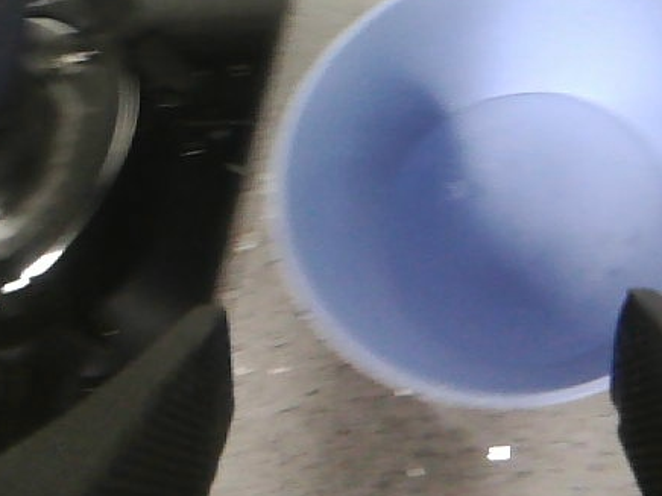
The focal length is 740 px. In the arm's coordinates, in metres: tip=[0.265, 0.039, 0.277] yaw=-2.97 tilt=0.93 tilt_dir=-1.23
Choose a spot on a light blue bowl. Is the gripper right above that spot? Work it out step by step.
Light blue bowl: at (539, 135)
Spot straight below the gripper: (538, 479)
Gap right in the image ≈ 0.016 m
Gap up in the image ≈ 0.119 m
Image right, in the arm's axes = (cos(yaw), sin(yaw)) = (cos(-2.97), sin(-2.97)) = (-0.985, -0.171)
Image up, in the arm's axes = (-sin(yaw), cos(yaw)) = (0.171, -0.985)
Move = gap right × image right + gap up × image up = 0.016 × (-0.985, -0.171) + 0.119 × (0.171, -0.985) = (0.005, -0.120) m
Goal = tip + move = (0.265, 0.039) + (0.005, -0.120) = (0.270, -0.081) m
Distance to move = √(0.005² + (-0.120)²) = 0.120 m
Lined up (within 0.02 m)? 0.120 ≥ 0.02, so no
